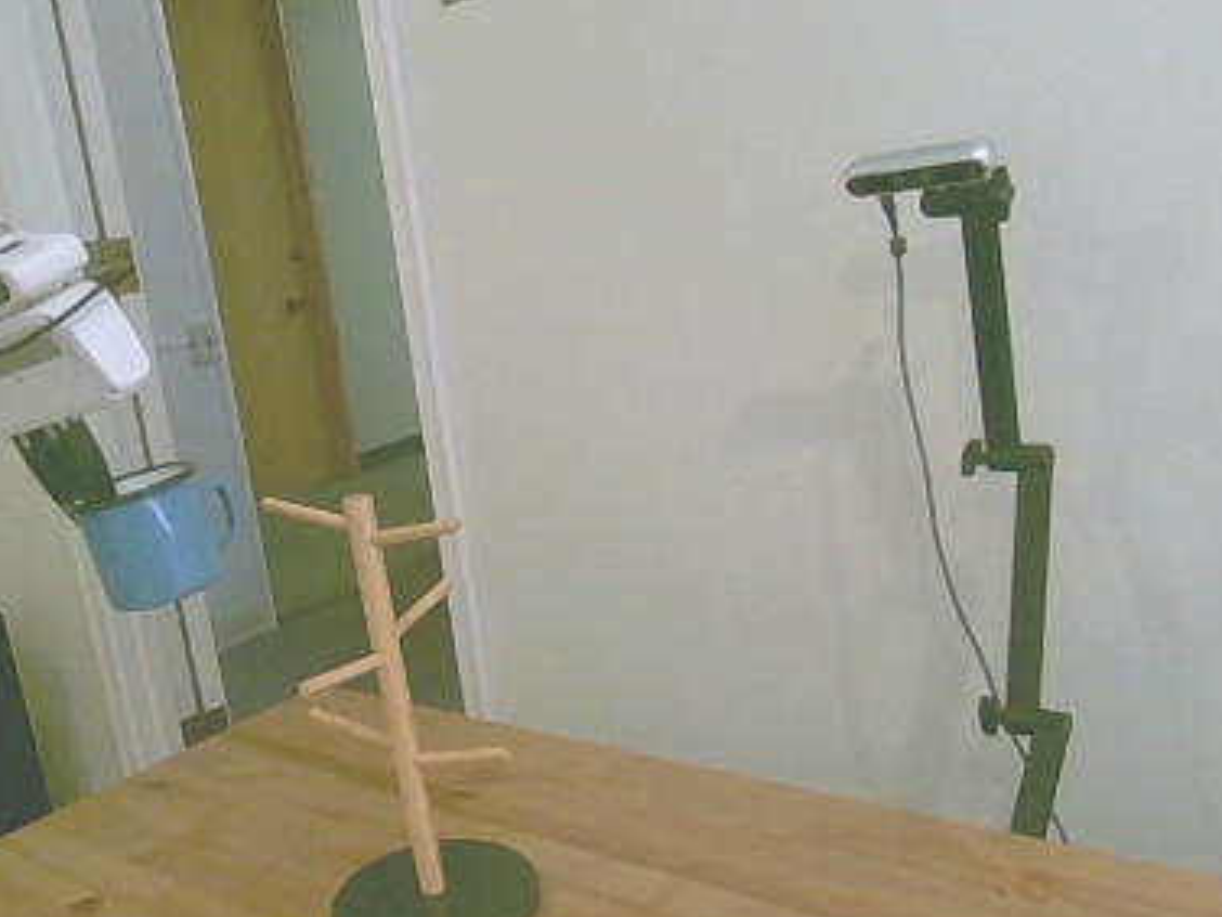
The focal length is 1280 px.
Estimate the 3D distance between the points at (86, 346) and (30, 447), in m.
0.12
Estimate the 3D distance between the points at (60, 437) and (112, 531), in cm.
7.7
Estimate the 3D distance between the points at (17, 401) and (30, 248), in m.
0.10
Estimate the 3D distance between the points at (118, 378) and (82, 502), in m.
0.12
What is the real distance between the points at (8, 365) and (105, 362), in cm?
8.2
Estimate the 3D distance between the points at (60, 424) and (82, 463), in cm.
3.3
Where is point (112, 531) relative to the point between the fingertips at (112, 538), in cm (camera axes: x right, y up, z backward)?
0.4, 0.4, 1.1
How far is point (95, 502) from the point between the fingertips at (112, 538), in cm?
3.5
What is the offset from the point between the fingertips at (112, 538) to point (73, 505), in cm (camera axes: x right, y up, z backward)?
-2.1, 2.2, 1.9
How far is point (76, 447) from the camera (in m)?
0.86
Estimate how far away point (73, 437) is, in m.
0.86
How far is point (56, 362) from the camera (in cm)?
80.4
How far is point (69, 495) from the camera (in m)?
0.88
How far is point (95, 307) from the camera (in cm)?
79.7
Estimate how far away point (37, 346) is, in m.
0.81
